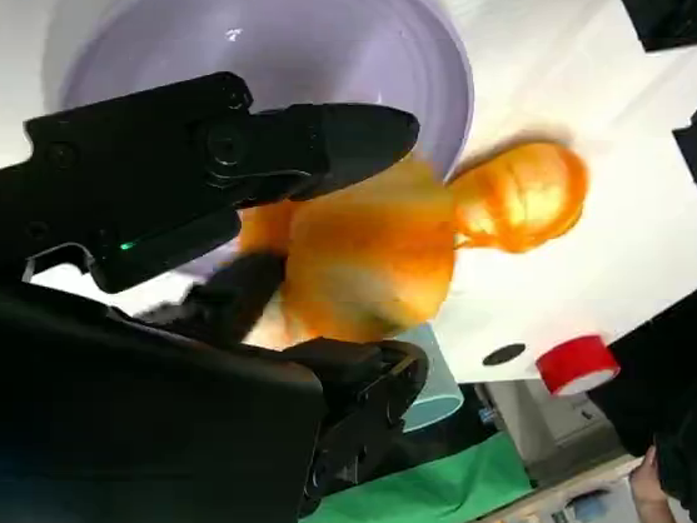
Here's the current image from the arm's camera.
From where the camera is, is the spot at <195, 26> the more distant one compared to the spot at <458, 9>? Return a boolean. False
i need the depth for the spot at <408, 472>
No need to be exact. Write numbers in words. Nine hundred ten millimetres.
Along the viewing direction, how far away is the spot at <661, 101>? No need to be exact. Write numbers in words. Three hundred seventeen millimetres.
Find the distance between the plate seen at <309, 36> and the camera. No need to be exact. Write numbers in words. Two hundred ten millimetres.
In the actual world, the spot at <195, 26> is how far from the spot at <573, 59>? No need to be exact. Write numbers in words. One hundred ninety-nine millimetres.
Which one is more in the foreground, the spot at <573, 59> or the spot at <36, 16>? The spot at <36, 16>.
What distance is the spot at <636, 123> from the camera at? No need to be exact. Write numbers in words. Three hundred twenty-six millimetres.
